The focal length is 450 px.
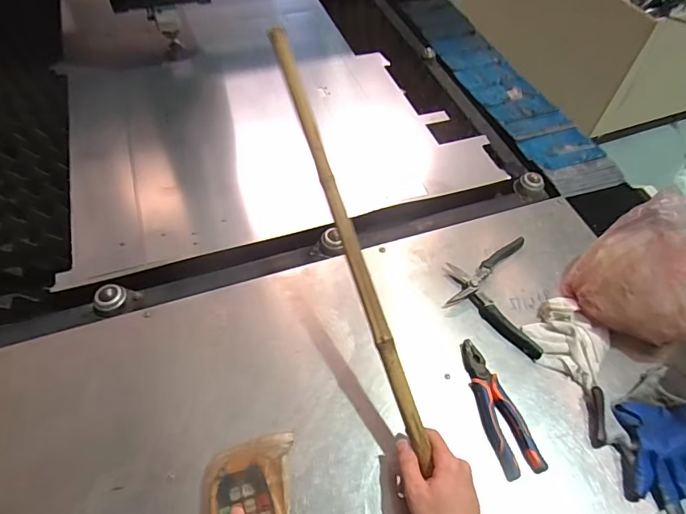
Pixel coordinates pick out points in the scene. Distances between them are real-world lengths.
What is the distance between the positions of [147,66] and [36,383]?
75.3cm

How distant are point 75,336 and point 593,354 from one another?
74.8 centimetres

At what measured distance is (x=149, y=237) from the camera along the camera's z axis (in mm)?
775

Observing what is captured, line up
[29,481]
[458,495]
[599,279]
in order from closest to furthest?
[458,495] < [29,481] < [599,279]

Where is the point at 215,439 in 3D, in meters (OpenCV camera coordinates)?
(-0.168, 0.242, 0.605)

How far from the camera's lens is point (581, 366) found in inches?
25.86

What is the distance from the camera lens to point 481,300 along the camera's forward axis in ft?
2.35

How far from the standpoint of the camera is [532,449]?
0.59 metres

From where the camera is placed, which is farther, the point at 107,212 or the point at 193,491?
the point at 107,212

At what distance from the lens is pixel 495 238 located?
2.646ft

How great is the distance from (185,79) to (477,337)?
3.003ft

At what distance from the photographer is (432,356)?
0.69 meters

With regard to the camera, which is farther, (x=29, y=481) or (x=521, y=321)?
(x=521, y=321)

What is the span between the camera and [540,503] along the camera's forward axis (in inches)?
22.87

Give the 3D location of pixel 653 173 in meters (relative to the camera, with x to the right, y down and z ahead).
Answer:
(1.367, -0.367, 1.958)

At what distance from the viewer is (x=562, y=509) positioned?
0.57 m

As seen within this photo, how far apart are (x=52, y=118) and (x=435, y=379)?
0.89m

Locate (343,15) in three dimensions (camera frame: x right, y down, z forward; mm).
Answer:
(1, -642, 1207)

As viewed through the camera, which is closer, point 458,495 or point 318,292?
point 458,495

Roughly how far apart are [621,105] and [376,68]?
1.32 meters

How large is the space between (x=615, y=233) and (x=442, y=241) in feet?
0.88

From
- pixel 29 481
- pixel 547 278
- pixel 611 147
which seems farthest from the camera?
pixel 611 147

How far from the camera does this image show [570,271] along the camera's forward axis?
2.439ft
